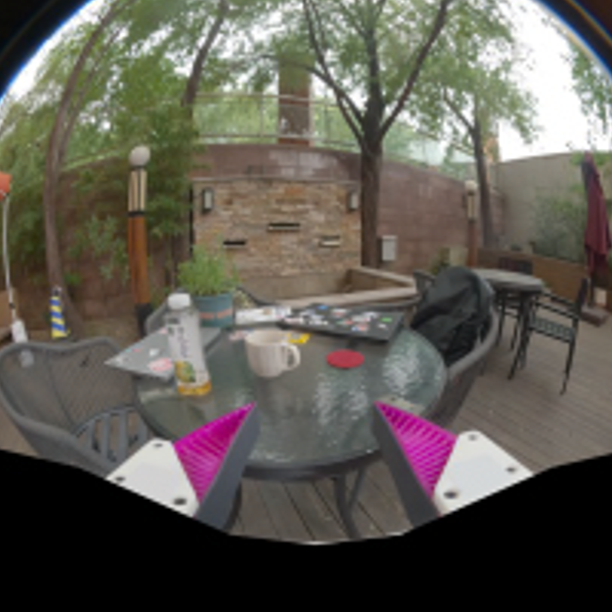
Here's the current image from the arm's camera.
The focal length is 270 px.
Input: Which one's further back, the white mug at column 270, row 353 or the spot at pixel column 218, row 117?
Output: the spot at pixel column 218, row 117
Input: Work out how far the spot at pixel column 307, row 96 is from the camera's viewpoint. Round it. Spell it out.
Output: three hundred five centimetres
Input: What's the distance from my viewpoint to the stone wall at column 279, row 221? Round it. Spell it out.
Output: three hundred forty-six centimetres
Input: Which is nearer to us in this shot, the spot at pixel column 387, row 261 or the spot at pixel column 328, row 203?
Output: the spot at pixel column 328, row 203
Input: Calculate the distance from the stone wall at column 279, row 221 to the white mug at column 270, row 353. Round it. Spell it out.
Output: three hundred eighteen centimetres
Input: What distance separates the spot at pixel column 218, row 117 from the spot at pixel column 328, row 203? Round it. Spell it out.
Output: two hundred two centimetres
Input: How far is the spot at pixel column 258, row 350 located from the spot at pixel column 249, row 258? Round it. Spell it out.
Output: three hundred four centimetres
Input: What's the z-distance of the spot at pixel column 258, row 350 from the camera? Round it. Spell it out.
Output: fifty-three centimetres
